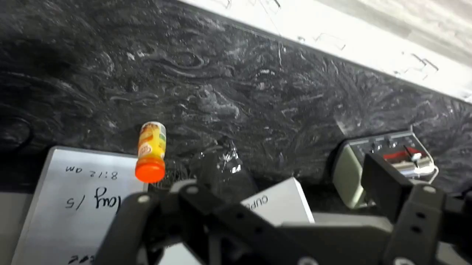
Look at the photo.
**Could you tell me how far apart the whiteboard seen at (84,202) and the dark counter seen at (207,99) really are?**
~439 millimetres

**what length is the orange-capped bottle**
~176 millimetres

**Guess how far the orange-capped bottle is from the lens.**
~715 millimetres

